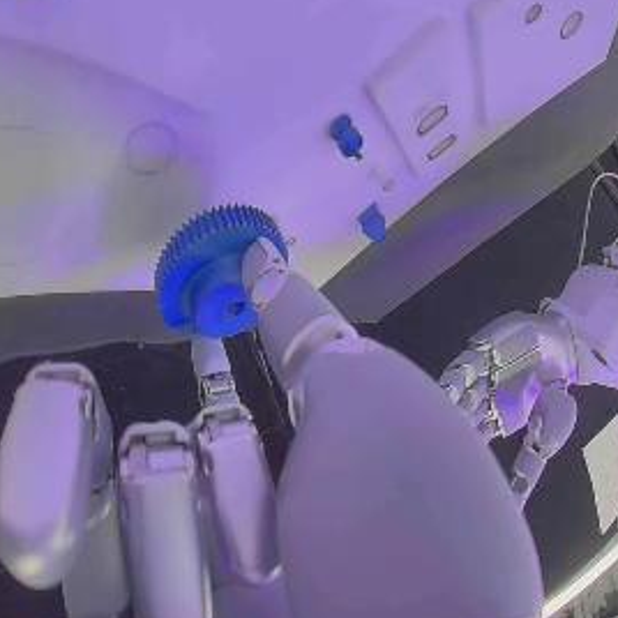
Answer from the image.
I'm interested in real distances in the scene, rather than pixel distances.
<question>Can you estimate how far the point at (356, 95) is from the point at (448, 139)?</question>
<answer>That's roughly 3.9 in.</answer>
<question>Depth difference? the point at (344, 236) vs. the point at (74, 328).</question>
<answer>The gap is 4.5 in.</answer>
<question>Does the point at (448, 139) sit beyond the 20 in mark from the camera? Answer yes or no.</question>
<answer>No.</answer>
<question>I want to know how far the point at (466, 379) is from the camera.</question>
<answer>That's 9.2 in.</answer>
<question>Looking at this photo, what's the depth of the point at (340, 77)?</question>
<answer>Close to 5.7 in.</answer>
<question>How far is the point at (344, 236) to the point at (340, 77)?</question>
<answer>Somewhere around 6.2 in.</answer>
